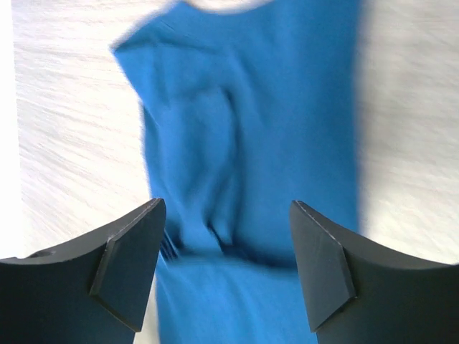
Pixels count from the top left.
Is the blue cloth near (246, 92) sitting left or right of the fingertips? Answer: right
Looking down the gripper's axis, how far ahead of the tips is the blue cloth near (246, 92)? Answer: 10.9 cm
